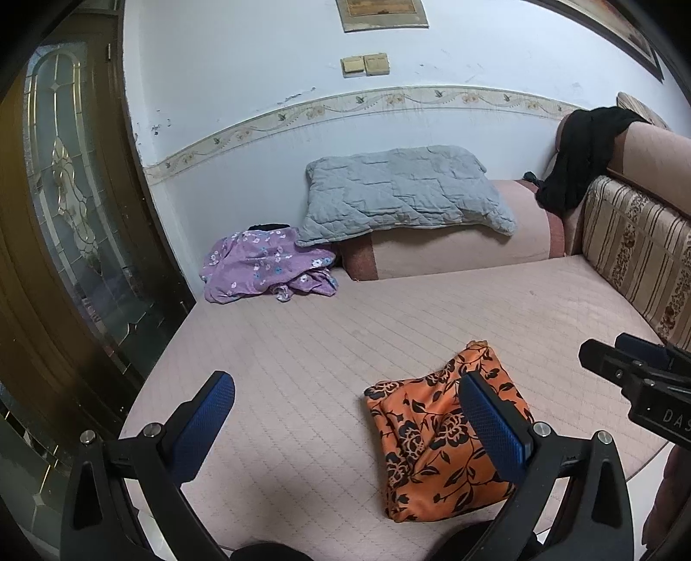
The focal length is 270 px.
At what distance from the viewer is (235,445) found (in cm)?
38.6

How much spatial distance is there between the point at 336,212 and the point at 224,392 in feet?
2.12

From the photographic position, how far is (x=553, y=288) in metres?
0.58

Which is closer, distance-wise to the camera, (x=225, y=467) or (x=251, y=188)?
(x=225, y=467)

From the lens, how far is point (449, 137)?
0.81 meters

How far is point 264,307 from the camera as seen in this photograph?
0.74 m

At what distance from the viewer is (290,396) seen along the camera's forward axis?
0.47 metres

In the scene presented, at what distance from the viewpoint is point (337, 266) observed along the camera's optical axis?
34.79 inches

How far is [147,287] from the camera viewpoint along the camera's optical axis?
92.1 centimetres

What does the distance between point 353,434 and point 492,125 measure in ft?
3.64

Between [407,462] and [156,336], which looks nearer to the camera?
[407,462]

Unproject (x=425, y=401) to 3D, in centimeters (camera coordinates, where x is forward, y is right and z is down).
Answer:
(35.8, 11.9, 15.5)

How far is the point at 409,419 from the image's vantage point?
332 millimetres

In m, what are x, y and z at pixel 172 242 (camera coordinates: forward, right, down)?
(1.059, -0.816, -0.257)

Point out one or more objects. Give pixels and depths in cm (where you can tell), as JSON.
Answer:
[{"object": "crumpled purple flowered garment", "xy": [268, 268], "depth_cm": 75.1}, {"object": "grey quilted pillow", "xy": [402, 194], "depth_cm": 66.0}, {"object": "black garment", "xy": [583, 156]}, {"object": "wooden glass door", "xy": [65, 216]}, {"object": "pink bolster", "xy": [467, 250], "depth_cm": 73.2}, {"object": "pink quilted bed", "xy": [324, 345], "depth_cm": 57.6}]

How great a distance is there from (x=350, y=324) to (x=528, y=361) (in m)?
0.41

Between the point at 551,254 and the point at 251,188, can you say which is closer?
the point at 551,254

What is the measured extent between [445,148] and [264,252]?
70.5cm
